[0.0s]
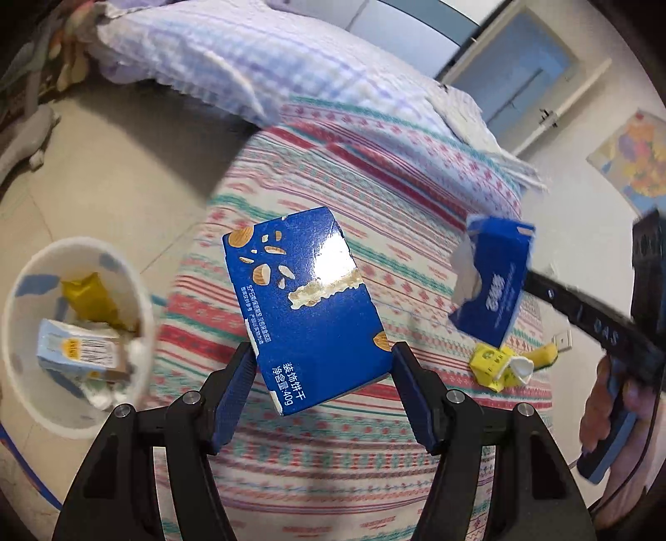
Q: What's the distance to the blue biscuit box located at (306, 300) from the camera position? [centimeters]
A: Maybe 10.1 cm.
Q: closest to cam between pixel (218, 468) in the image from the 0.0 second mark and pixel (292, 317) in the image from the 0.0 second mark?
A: Pixel (292, 317) in the image from the 0.0 second mark.
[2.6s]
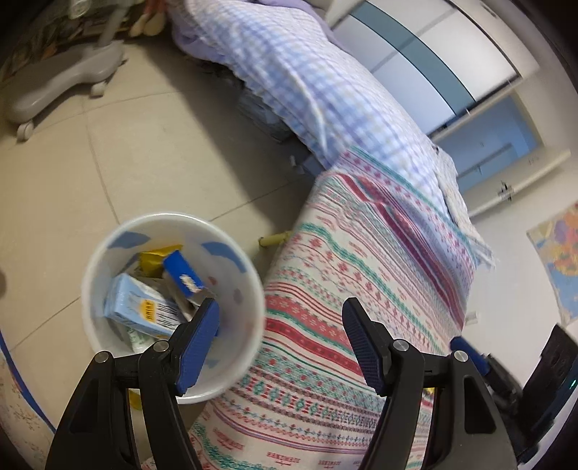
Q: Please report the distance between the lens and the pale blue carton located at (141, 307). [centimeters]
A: It's 20.3 cm away.
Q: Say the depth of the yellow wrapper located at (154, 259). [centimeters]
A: 23.9 cm.
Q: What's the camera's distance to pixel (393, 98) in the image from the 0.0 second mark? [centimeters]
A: Looks like 36.9 cm.
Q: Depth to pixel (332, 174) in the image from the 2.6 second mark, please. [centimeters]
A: Estimated at 40.3 cm.
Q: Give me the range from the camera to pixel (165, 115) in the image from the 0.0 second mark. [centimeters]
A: 66.3 cm from the camera.
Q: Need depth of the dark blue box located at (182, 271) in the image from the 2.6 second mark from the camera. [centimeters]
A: Roughly 22.7 cm.
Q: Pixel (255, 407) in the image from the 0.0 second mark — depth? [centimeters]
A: Pixel (255, 407) in the image from the 0.0 second mark sits about 16.7 cm away.
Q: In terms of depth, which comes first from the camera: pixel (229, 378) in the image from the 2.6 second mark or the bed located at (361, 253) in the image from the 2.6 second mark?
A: That would be pixel (229, 378) in the image from the 2.6 second mark.
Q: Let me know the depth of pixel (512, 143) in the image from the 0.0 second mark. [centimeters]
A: 157.3 cm, roughly.
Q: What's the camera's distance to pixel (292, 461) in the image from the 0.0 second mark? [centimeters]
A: Close to 15.7 cm.
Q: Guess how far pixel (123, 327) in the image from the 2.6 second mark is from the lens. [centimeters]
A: Roughly 22.3 cm from the viewpoint.
